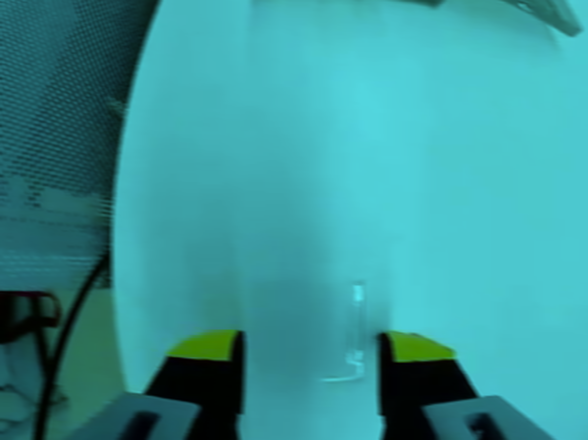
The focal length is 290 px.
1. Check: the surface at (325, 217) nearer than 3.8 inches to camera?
No.
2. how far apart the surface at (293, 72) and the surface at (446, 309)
The distance separating the surface at (293, 72) and the surface at (446, 309) is roughly 5.7 inches.
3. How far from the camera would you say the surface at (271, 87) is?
The surface at (271, 87) is at a depth of 5.5 inches.
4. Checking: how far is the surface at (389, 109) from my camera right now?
The z-distance from the camera to the surface at (389, 109) is 5.4 inches.
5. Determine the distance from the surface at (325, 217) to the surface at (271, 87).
From the surface at (325, 217) to the surface at (271, 87) it is 2.9 inches.
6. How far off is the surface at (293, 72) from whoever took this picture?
The z-distance from the camera to the surface at (293, 72) is 5.5 inches.
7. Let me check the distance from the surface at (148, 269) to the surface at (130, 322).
Measured in 3D, the distance from the surface at (148, 269) to the surface at (130, 322) is 1.3 inches.
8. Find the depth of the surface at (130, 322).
The distance between the lens and the surface at (130, 322) is 5.3 inches.
